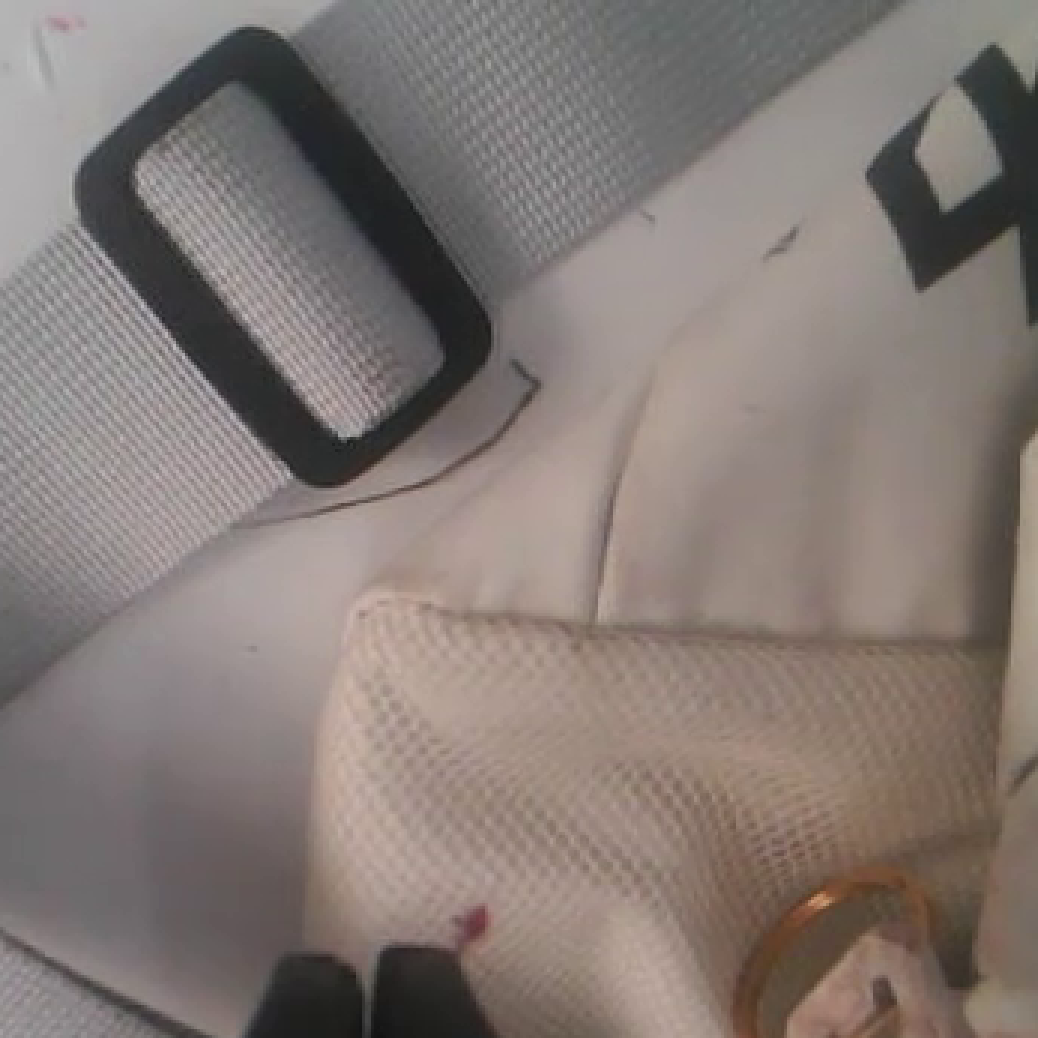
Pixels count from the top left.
(1) Please work out how wide the black buckle at (258, 61) is. (Unit: inches) Roughly is fine. Answer in JSON.
Solution: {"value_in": 1}
(2) What is the direct line distance between the wide grey webbing strap at (52, 456) and the black buckle at (258, 61) in inches? Roughly is fine. Answer in JSON.
Solution: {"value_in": 2}
(3) Can you tell how far the wide grey webbing strap at (52, 456) is from the camera in inches? Roughly is fine. Answer in JSON.
Solution: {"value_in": 6}
(4) What's the distance to the black buckle at (258, 61) from the camera position in inches? Roughly is fine. Answer in JSON.
Solution: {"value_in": 5}
